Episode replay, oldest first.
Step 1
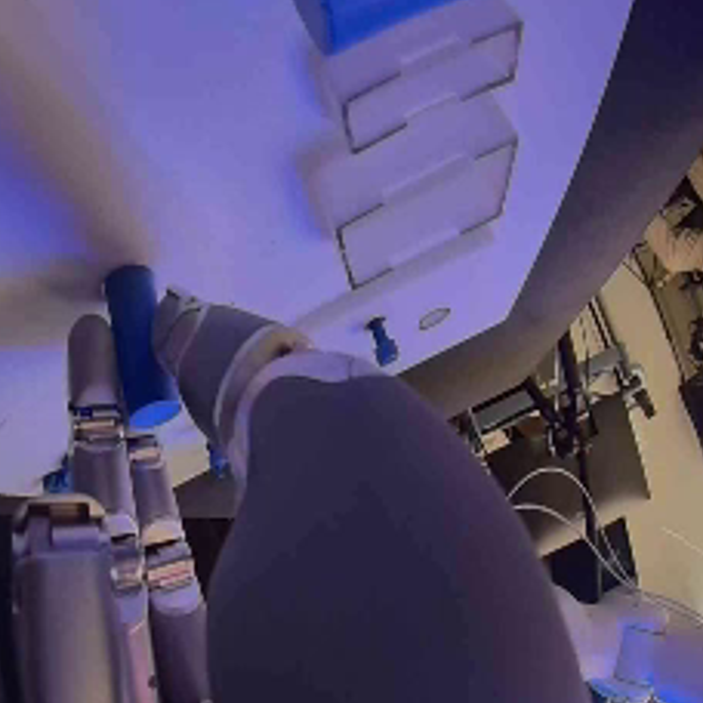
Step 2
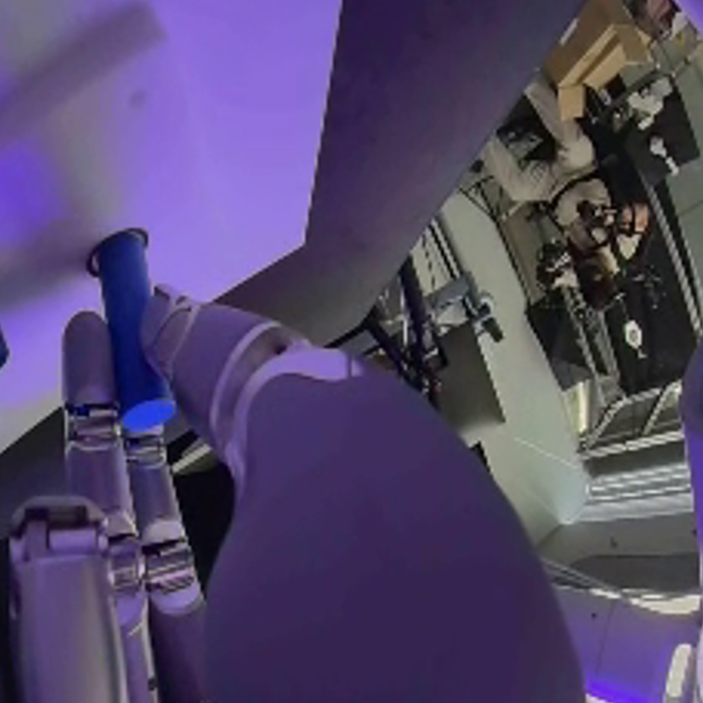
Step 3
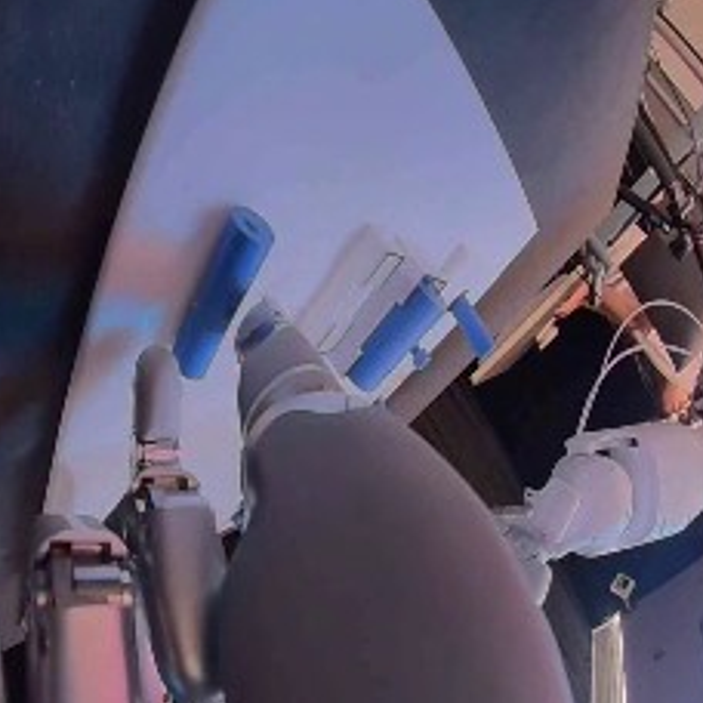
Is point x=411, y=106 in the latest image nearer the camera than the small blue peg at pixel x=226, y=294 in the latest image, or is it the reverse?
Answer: the small blue peg at pixel x=226, y=294 in the latest image
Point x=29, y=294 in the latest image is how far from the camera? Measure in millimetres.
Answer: approx. 88 mm
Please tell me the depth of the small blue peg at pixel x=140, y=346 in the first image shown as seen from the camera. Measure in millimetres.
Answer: approx. 106 mm
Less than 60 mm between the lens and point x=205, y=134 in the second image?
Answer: no
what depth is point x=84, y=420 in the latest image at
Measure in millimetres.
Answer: approx. 131 mm
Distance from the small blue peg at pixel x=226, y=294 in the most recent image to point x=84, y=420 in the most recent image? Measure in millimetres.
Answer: approx. 69 mm
